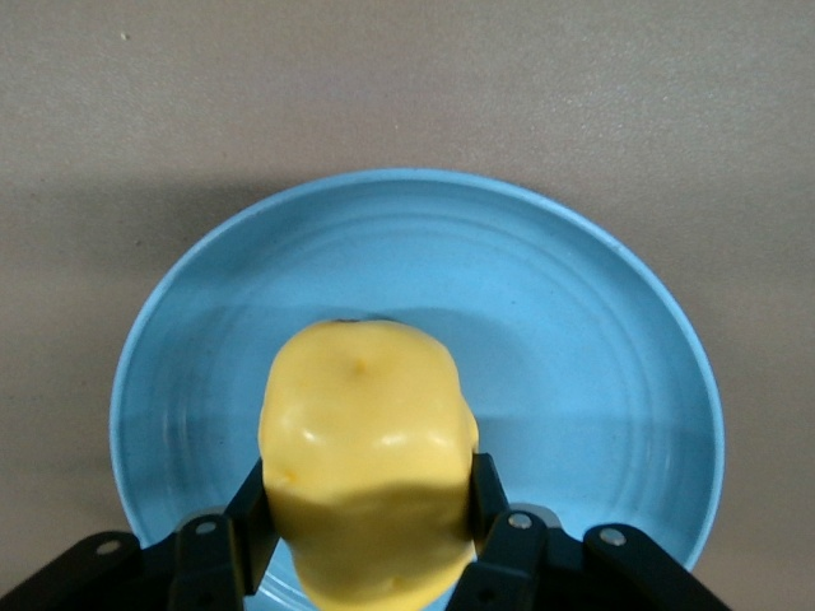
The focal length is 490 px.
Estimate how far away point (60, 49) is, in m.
0.152
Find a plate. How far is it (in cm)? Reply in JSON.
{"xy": [573, 331], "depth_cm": 15.5}
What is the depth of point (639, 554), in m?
0.102
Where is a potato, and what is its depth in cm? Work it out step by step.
Location: (363, 434)
Edges: (262, 465), (470, 465)
Apparent size = 470 - 262 = 208 px
True size ~ 5.4 cm
Depth = focal length * true size / apparent size = 490 * 5.4 / 208 = 12.7 cm
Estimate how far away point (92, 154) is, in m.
0.160
